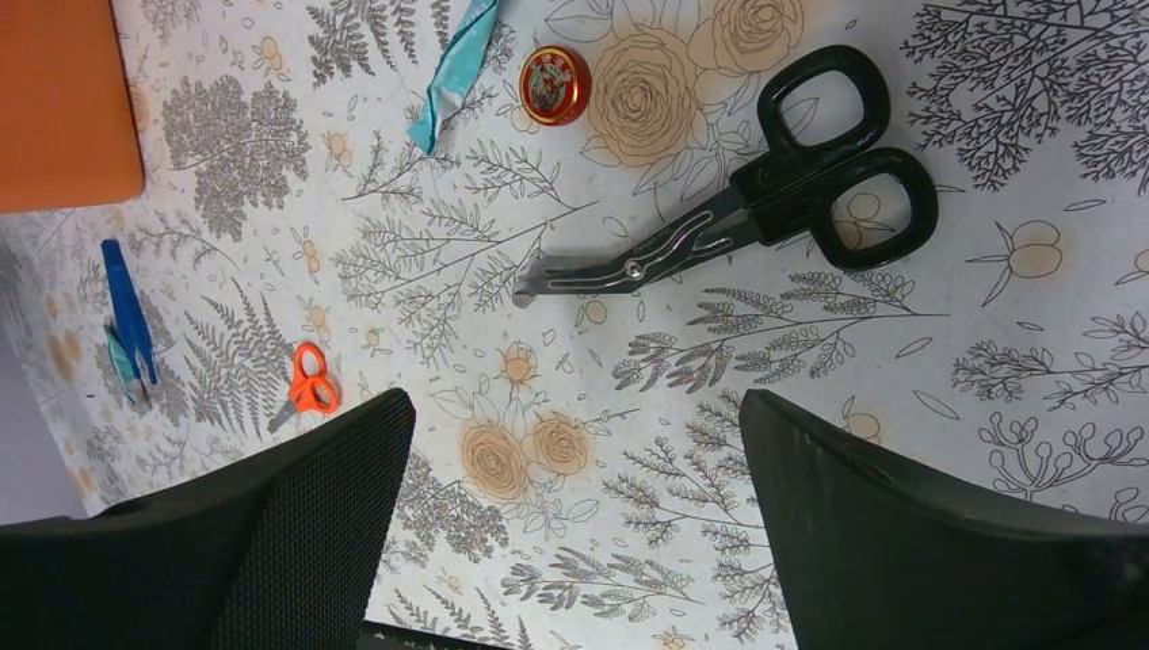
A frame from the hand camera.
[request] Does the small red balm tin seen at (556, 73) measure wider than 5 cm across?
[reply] No.
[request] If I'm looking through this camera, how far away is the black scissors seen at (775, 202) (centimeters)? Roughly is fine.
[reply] The black scissors seen at (775, 202) sits about 17 cm away.
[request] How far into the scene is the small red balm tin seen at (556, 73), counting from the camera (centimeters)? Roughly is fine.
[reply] Looks like 20 cm.
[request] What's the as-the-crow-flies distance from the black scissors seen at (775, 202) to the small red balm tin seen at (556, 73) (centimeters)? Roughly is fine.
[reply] Straight line: 8 cm.
